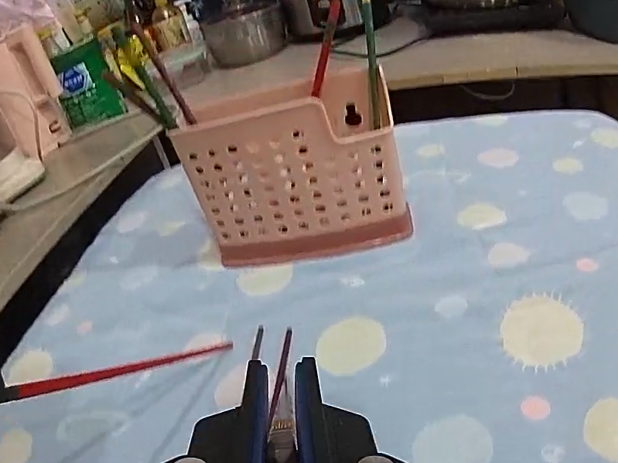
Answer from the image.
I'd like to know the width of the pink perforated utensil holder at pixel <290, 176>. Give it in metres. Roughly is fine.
Somewhere near 0.18 m.
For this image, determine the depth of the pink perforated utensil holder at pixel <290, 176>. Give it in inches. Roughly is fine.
About 15 in from the camera.
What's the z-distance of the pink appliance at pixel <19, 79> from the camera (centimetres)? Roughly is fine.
72 cm or so.
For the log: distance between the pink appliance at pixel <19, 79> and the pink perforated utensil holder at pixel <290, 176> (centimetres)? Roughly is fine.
Around 63 cm.
